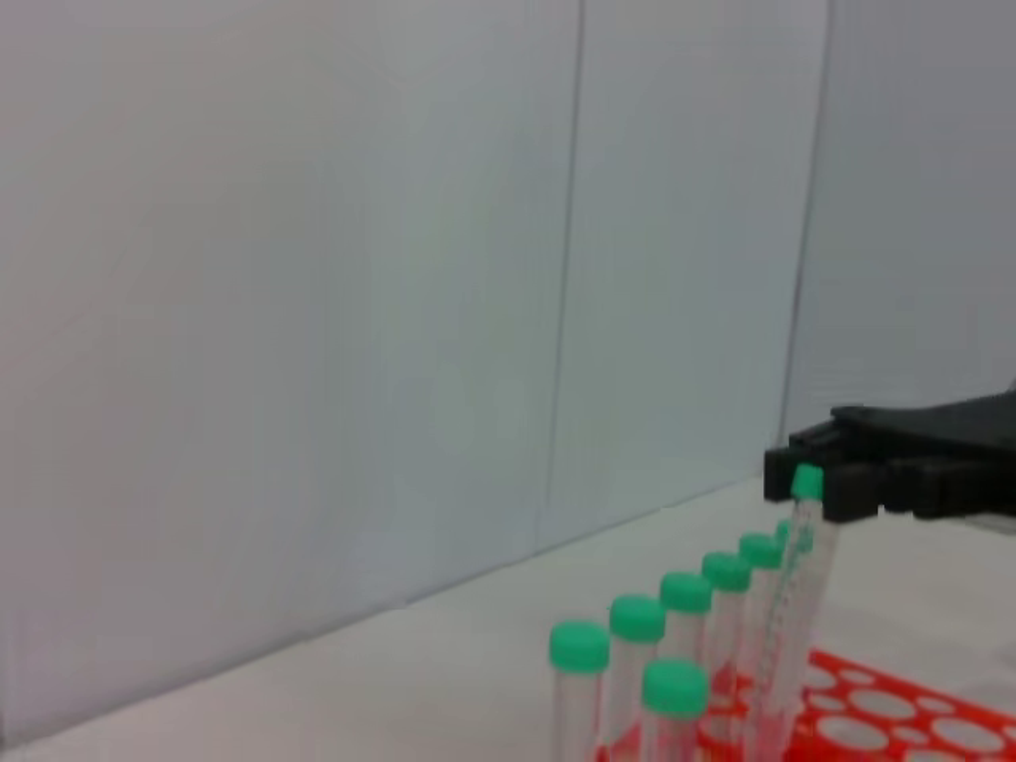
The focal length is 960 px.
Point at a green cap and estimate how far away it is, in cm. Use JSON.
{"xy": [675, 686], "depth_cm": 30.7}
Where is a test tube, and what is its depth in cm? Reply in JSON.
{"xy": [580, 643], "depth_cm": 33.1}
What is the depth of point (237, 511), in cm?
51.0
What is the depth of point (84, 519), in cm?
44.8
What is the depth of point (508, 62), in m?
0.590
